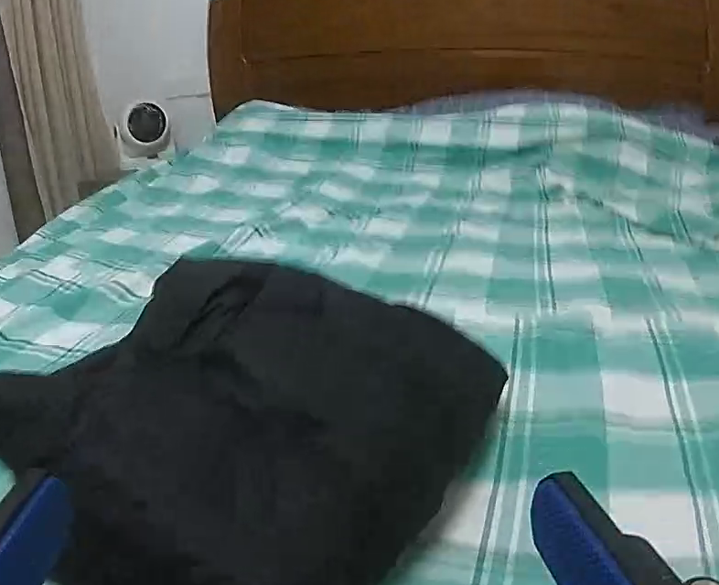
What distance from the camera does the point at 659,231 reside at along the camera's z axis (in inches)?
39.54

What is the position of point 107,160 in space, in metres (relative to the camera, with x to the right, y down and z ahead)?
(-1.093, -0.588, 2.271)

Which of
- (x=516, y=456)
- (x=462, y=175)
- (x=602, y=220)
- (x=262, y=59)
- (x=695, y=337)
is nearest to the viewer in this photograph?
(x=516, y=456)

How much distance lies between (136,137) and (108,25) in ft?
1.805

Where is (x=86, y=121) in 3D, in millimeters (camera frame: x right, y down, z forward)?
(-1154, -747, 2157)

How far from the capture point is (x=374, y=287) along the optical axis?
0.818 m

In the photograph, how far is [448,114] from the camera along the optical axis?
1.487 m

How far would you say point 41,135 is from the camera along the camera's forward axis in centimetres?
197.6

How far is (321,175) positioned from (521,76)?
2.499 feet

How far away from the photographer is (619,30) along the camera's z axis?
4.932 ft

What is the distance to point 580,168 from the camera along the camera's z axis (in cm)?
129.5

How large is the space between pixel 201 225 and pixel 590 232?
0.754 m

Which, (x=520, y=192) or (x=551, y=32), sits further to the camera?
(x=551, y=32)

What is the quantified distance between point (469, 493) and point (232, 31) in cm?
182.5

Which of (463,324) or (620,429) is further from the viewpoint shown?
(463,324)

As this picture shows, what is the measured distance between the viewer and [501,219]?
43.49 inches

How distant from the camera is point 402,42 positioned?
5.511 feet

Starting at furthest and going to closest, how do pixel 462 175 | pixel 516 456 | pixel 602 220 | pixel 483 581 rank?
pixel 462 175 > pixel 602 220 > pixel 516 456 > pixel 483 581

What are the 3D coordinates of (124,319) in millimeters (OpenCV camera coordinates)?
(-320, 36, 731)

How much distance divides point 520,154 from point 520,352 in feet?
2.784

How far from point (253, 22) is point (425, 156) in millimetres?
872

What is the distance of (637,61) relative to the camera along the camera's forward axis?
1.520 metres

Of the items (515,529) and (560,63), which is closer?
(515,529)
